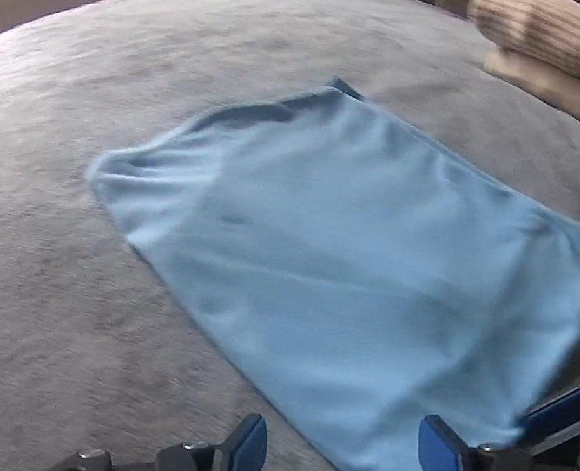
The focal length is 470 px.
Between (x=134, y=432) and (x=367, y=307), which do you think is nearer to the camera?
(x=134, y=432)

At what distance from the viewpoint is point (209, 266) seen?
23.1cm

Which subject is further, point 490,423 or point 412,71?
point 412,71

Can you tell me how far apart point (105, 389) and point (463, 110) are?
393mm

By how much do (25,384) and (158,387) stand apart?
65mm

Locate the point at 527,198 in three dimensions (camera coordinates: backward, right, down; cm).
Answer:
(-29.5, 16.0, -3.0)

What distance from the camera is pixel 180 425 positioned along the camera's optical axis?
0.17 metres

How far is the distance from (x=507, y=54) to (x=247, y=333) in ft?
1.65

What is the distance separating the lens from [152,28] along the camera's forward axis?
606mm

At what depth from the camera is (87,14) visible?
2.350 feet

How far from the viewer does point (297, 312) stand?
21.4cm

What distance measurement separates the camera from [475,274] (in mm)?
236

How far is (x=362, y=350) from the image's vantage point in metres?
0.20

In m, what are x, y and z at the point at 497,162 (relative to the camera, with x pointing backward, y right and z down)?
(-0.352, 0.163, -0.063)

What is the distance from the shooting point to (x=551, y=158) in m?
0.37

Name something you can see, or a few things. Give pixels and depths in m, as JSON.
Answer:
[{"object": "grey bedspread", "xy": [21, 262], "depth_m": 0.241}, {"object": "folded light-blue garment", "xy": [358, 287], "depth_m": 0.226}]

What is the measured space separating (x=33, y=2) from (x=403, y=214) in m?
1.57

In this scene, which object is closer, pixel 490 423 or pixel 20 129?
pixel 490 423
